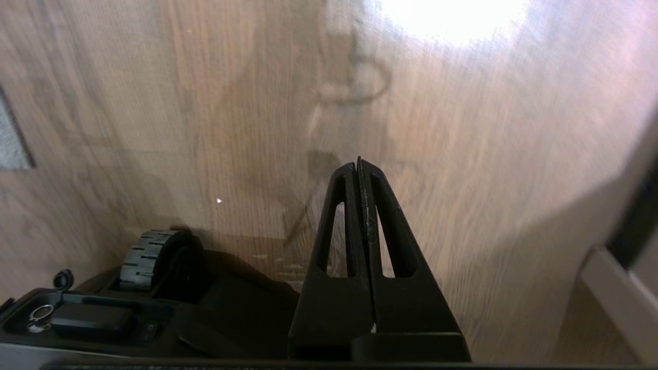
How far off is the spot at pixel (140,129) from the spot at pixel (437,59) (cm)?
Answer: 42.3cm
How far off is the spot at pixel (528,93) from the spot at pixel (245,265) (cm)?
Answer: 51.1cm
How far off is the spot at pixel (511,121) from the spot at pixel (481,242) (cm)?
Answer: 20.0cm
